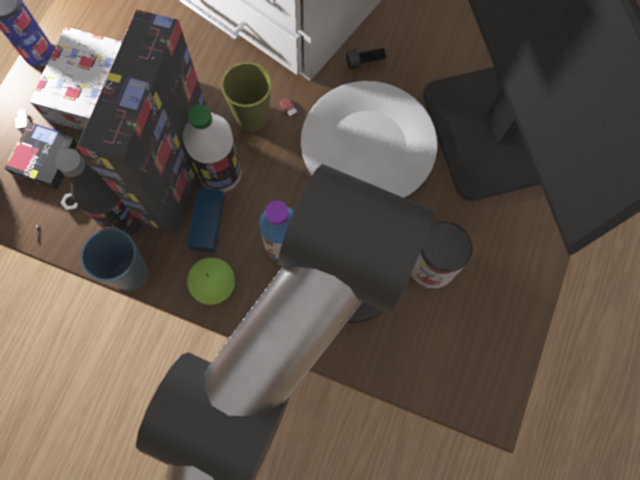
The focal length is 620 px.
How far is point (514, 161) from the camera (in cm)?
100.3
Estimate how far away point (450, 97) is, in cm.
103.5
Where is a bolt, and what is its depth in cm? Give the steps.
Pixel: (363, 57)
Opposite edges: (346, 60), (385, 53)
Size in pixels = sqrt((385 - 346)^2 + (60 - 53)^2) = 40 px
Real size ≈ 6.9 cm
Distance = focal length * real size / size in pixels = 620 * 6.9 / 40 = 107.0 cm
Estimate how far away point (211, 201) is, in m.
0.954
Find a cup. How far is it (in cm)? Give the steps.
Pixel: (114, 259)
Opposite edges: (83, 245), (147, 268)
Size in pixels = sqrt((147 - 83)^2 + (268 - 245)^2) = 68 px
Real size ≈ 9.8 cm
Distance = focal length * real size / size in pixels = 620 * 9.8 / 68 = 89.4 cm
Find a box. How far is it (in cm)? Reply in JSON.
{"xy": [146, 121], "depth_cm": 73.6}
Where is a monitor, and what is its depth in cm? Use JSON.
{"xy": [554, 108], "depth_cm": 79.0}
